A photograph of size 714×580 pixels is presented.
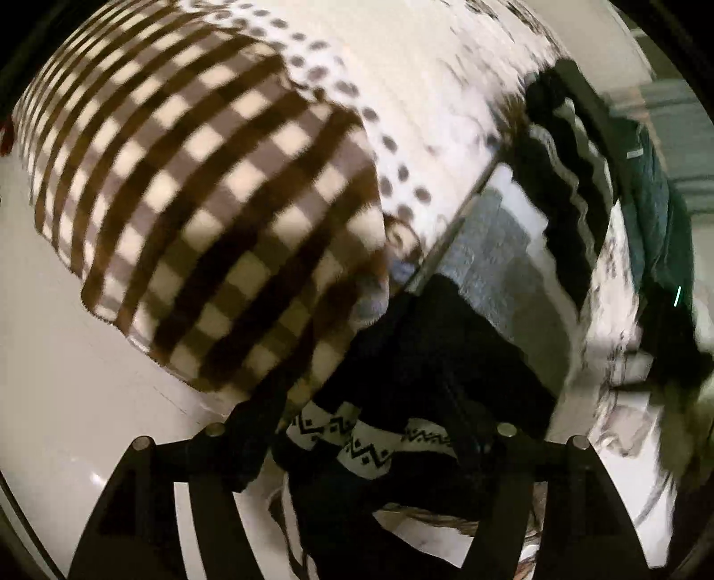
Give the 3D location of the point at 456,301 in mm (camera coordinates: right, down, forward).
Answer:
(51, 1, 140)

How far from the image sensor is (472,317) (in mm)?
143

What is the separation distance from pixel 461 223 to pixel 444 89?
110 mm

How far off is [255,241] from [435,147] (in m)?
0.13

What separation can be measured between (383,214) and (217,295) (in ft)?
0.29

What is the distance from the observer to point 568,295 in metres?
0.20

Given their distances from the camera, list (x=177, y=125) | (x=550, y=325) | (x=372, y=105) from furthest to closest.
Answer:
(x=550, y=325) → (x=372, y=105) → (x=177, y=125)

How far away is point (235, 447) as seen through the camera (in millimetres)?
67

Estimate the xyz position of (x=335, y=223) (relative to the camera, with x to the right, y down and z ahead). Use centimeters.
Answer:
(-1.1, -3.5, 12.1)

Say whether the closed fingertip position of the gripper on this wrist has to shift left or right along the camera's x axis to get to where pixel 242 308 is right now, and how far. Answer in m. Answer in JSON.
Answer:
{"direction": "left", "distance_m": 0.051}

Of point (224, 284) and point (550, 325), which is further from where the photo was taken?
point (550, 325)

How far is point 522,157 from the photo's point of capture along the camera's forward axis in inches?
7.19

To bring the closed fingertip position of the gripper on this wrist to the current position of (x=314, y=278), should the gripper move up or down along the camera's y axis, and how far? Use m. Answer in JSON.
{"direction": "up", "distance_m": 0.044}

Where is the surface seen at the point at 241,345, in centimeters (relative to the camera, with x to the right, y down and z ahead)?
(-5.4, 2.1, 11.4)

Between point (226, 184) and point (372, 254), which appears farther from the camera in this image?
point (372, 254)

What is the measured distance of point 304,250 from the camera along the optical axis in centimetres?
11.8

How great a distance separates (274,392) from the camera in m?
0.09

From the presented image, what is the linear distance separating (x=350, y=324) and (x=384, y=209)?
6.2 centimetres

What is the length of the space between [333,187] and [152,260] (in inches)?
3.50

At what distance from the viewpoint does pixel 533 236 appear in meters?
0.17

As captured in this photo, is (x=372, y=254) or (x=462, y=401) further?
(x=372, y=254)

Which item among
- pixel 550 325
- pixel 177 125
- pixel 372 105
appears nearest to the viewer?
pixel 177 125

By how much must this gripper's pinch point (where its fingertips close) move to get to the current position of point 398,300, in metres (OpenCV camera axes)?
(0.020, -0.035, 0.008)

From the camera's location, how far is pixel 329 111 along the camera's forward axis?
111mm

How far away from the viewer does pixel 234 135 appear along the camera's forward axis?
9.4cm

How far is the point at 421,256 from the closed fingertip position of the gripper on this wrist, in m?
0.07
